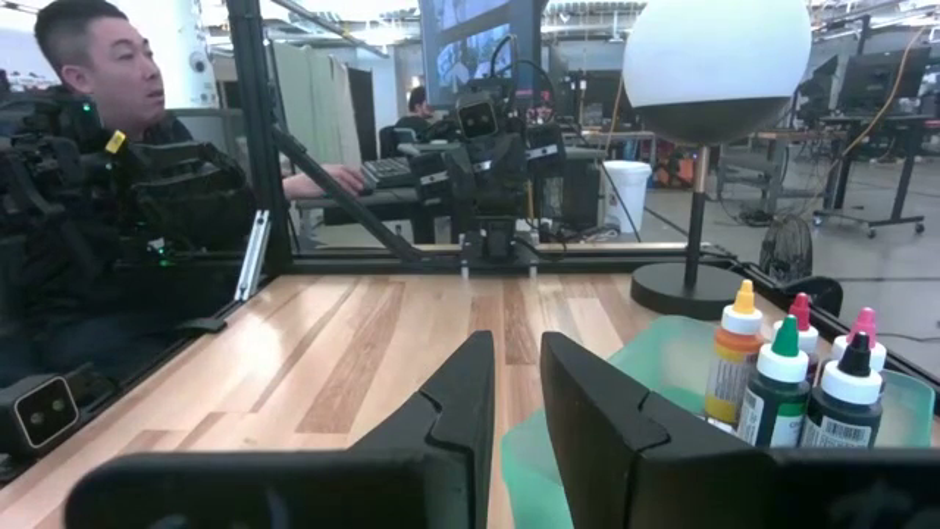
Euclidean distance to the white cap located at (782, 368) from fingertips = 10.7 inches
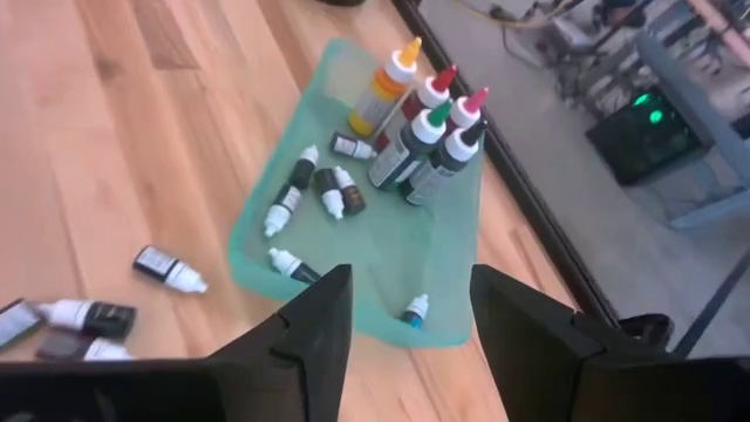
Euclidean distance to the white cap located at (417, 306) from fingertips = 9.2 inches
